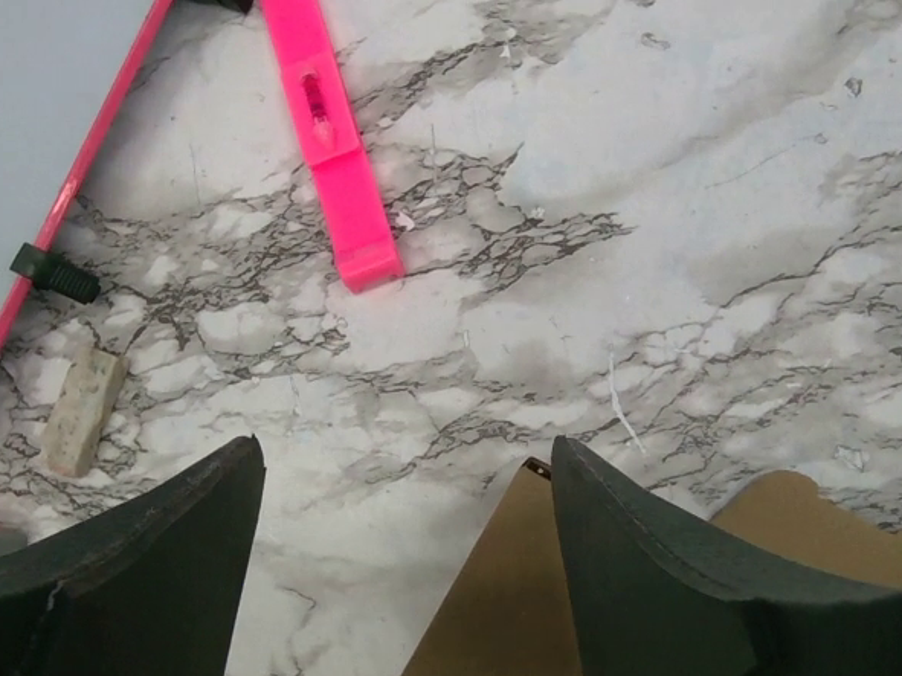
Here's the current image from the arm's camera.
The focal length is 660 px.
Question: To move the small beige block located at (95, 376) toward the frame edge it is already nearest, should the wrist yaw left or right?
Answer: right

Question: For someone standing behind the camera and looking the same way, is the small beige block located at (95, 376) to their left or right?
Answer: left

